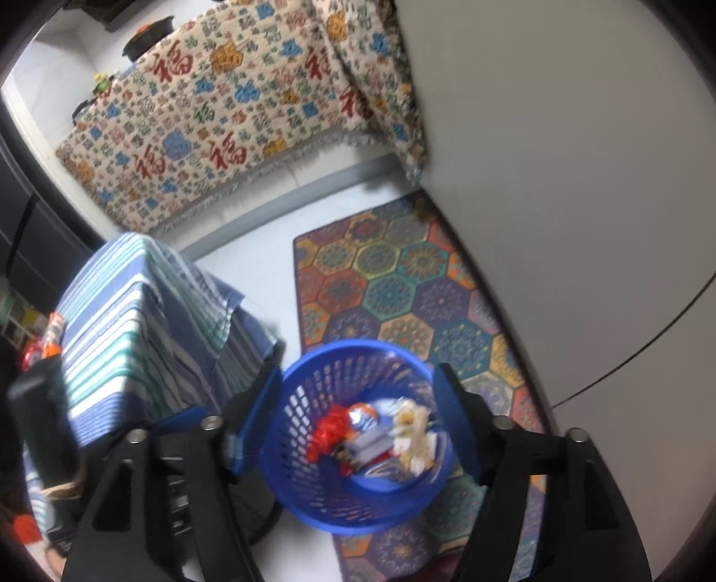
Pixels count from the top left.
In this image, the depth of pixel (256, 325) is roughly 59.2 cm.
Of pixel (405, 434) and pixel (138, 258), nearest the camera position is pixel (138, 258).
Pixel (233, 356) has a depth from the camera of 48.7 cm.
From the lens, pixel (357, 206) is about 93.3 cm away.
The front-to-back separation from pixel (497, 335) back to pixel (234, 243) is 49.3 cm.
